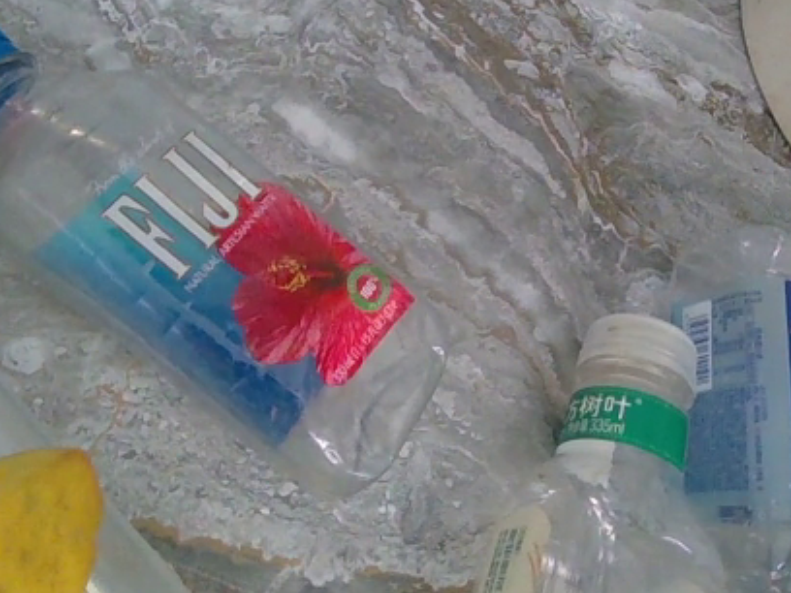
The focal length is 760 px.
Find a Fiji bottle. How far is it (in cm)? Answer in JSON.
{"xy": [138, 212], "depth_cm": 18.1}
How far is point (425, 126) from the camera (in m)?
0.289
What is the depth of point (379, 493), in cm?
23.5
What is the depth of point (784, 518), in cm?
23.2
